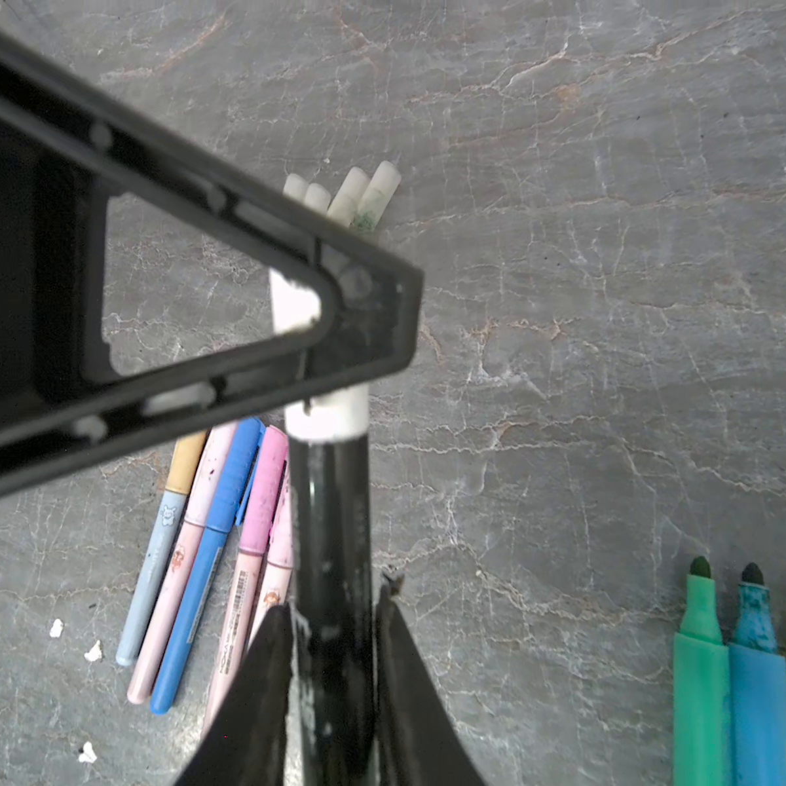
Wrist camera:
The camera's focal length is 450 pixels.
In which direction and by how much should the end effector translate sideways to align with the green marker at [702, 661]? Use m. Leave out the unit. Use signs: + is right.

+0.127

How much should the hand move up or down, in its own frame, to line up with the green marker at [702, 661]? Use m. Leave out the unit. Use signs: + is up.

-0.060

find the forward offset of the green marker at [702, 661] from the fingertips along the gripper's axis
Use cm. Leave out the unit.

3.0

